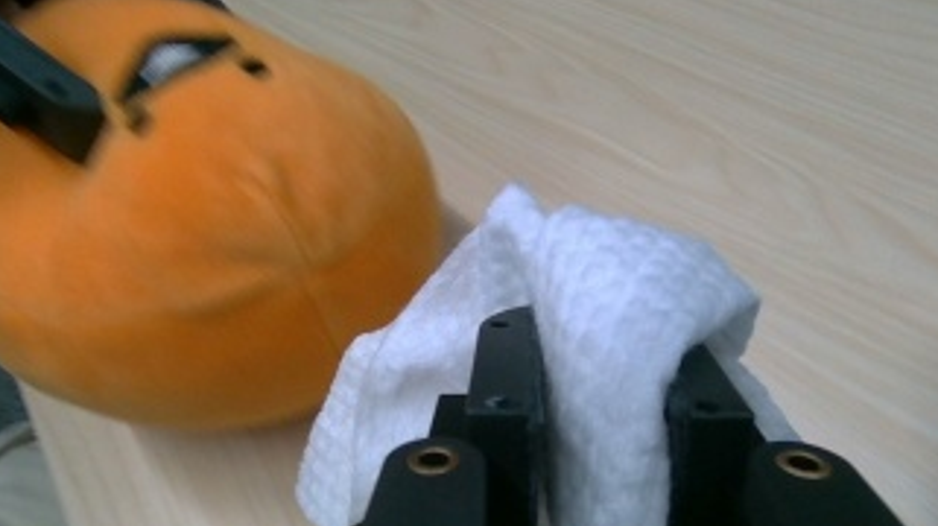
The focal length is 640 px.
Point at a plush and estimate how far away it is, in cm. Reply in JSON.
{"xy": [170, 273], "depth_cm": 12.7}
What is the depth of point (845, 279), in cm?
19.8
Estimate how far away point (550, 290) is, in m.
0.09
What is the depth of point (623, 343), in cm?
8.2
